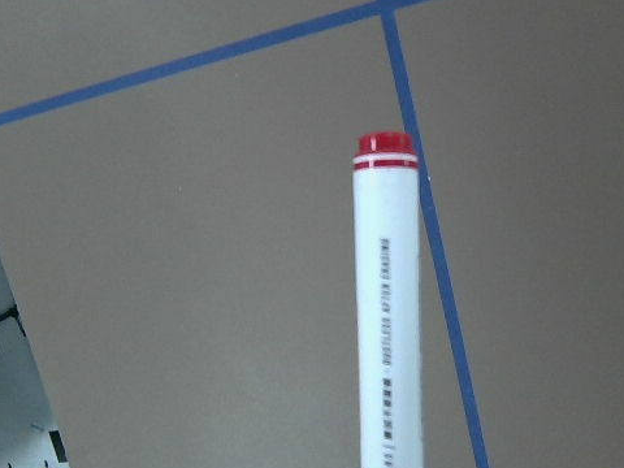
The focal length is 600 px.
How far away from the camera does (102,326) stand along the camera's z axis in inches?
21.93

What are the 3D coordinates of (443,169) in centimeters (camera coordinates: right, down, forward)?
(9.8, -4.8, 44.4)

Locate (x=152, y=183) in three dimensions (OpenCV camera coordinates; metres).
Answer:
(-0.133, -0.042, 0.516)

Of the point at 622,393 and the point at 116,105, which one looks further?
the point at 116,105

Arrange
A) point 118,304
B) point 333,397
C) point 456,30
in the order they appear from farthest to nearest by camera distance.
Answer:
point 118,304
point 333,397
point 456,30

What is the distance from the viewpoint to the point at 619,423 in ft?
1.432

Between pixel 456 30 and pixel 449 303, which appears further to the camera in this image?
pixel 449 303

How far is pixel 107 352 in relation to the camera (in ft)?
1.839

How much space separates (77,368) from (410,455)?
1.685 feet

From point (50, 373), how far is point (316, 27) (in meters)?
0.401

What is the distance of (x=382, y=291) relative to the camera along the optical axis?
12.4cm

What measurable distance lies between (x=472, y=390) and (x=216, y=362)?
0.723 feet

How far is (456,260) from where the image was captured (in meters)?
0.453

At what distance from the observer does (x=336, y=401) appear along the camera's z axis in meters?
0.504

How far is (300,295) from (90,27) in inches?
10.82

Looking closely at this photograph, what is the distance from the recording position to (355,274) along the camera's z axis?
48.0 cm

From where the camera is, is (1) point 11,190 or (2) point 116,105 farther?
(1) point 11,190

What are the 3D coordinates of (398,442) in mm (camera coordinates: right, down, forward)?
(18, 44, 125)

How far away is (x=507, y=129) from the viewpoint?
1.397 feet

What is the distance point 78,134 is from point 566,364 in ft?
1.434

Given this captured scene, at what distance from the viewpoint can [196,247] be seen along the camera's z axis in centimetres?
51.6

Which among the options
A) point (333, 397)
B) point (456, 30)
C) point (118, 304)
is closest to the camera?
point (456, 30)

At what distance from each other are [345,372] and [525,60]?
27.7cm
